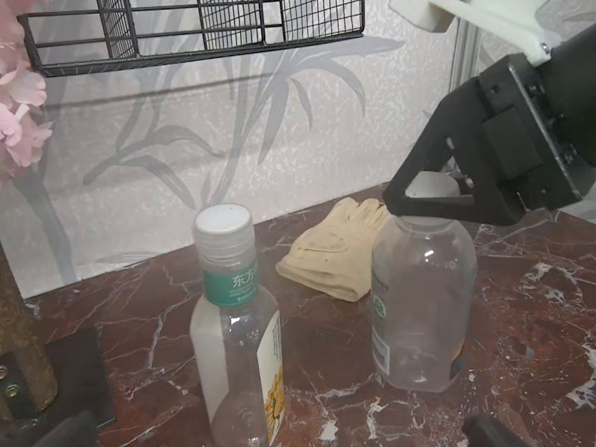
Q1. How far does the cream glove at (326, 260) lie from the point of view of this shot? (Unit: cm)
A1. Around 55.9 centimetres.

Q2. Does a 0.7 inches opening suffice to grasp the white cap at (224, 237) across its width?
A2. No

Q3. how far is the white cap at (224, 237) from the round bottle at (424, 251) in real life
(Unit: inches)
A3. My estimate is 5.2 inches.

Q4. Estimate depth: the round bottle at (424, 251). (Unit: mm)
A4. About 253 millimetres from the camera.

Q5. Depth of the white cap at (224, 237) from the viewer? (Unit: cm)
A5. 24.9 centimetres, roughly.

